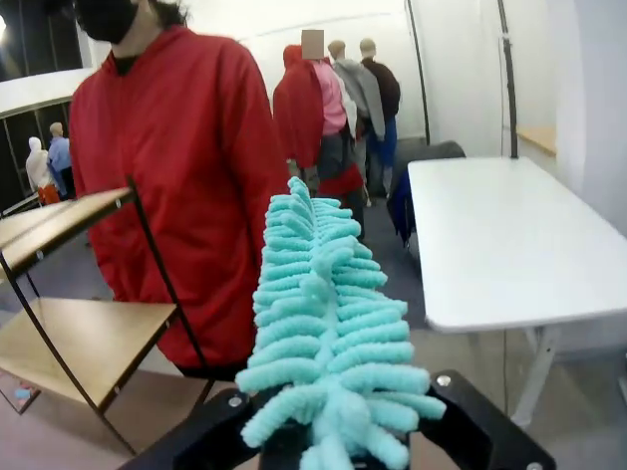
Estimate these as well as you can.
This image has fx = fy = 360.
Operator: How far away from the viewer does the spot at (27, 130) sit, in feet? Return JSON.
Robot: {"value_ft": 15.0}
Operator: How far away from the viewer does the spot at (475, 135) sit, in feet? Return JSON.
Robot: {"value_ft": 11.0}
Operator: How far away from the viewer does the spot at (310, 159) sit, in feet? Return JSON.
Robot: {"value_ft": 7.6}
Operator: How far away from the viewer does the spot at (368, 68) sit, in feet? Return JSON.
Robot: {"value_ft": 9.8}
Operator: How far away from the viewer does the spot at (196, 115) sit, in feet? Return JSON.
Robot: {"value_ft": 1.9}
